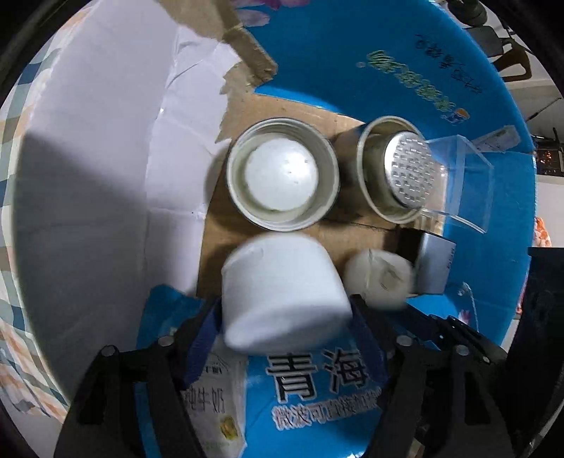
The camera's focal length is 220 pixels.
If you measured straight from the spot at pixel x=370, y=181 to the spot at pixel x=388, y=331 with a ruler, what would you get? Tell me briefly. -> They're about 3.1 in apart.
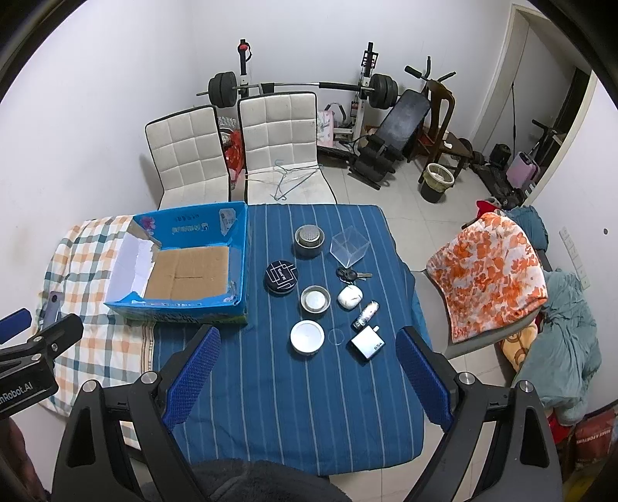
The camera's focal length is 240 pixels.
If you measured straight from the spot at pixel x=329, y=151 to the spot at pixel x=387, y=390 with a ruler, what would you get? Tell me briefly. -> They're about 75.3 in apart.
